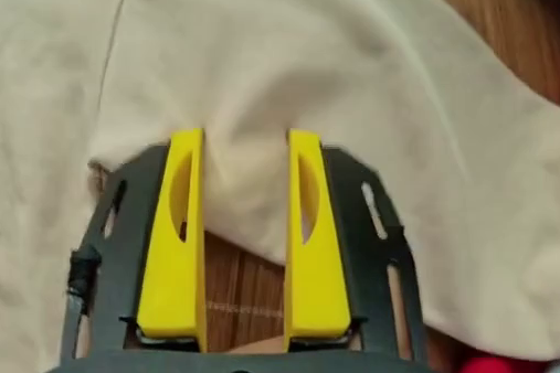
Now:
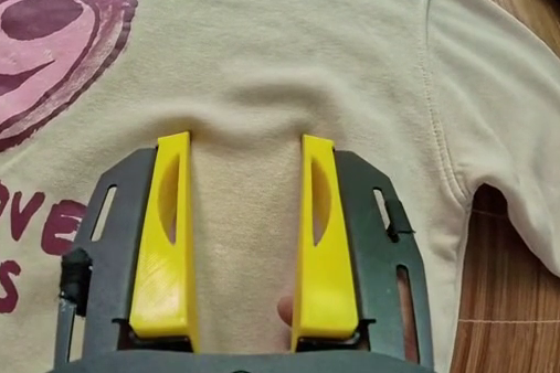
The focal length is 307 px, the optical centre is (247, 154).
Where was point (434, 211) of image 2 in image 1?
[82, 179]
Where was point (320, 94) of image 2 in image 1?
[6, 76]
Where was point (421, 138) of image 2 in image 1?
[80, 102]
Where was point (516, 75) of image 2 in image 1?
out of view
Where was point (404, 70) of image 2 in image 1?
[87, 23]
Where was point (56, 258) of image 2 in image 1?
out of view
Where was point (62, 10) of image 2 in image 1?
out of view
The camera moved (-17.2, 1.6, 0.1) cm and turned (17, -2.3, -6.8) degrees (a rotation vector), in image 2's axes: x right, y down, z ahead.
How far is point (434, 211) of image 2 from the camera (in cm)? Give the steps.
Match in image 1: (82, 179)
Lens distortion: too large to triangulate
Depth by eye: about 13.4 cm
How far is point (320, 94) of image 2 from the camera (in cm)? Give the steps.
Match in image 1: (6, 76)
Lens distortion: too large to triangulate
Depth by eye: about 16.1 cm
